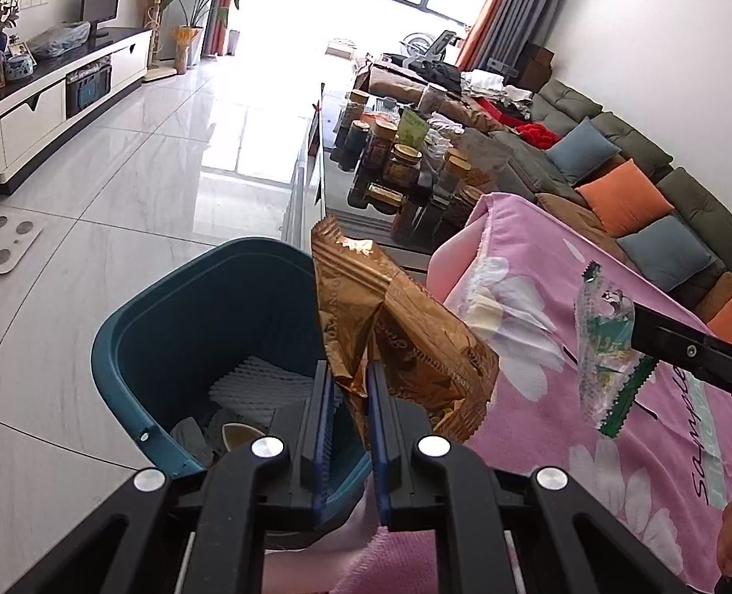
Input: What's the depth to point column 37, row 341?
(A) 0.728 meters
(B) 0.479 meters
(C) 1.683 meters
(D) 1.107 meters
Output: A
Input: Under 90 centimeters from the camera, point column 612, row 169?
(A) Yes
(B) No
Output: B
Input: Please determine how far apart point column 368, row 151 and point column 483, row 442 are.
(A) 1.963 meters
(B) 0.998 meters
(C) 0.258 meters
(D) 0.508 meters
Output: B
